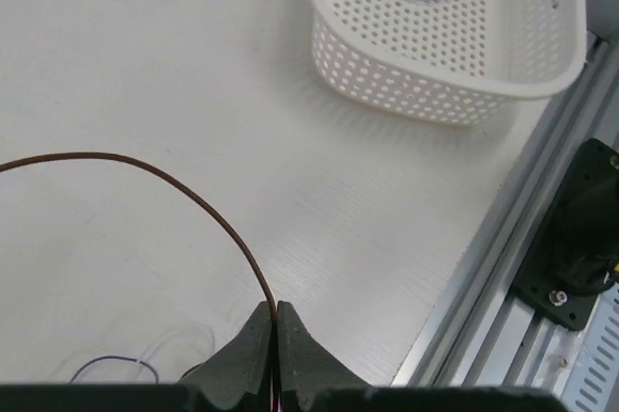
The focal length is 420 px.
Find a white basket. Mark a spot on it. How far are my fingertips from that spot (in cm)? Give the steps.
Where the fingertips would meet: pixel (274, 311), depth ≈ 14.9 cm
White basket: pixel (498, 52), depth ≈ 43.4 cm
Ahead = object depth − fingertip depth = 43.4 − 14.9 = 28.5 cm
Right of the fingertips ≈ 23.1 cm
Down from the fingertips ≈ -23.7 cm
Distance = √(ahead² + right² + down²) = √(28.5² + 23.1² + (-23.7)²) = 43.7 cm
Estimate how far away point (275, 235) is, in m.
0.35
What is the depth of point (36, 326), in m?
0.30
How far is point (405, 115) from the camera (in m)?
0.40
